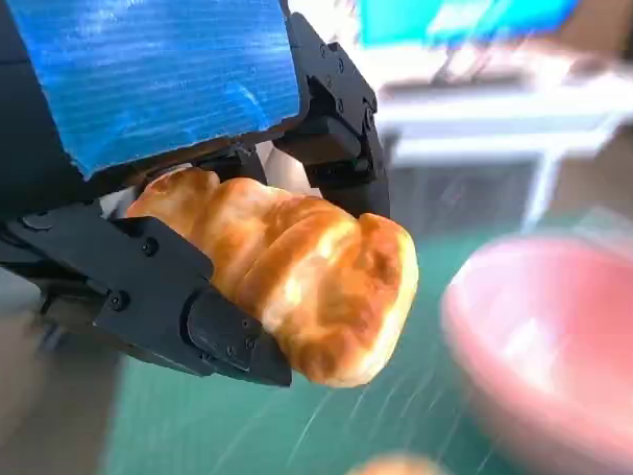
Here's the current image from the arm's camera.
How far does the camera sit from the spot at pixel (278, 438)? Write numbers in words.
three hundred ten millimetres
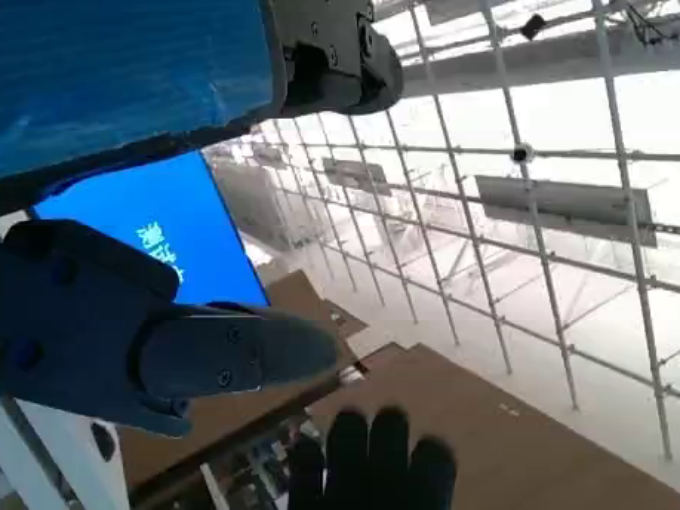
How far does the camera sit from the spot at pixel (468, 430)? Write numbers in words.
three thousand one hundred twenty-three millimetres
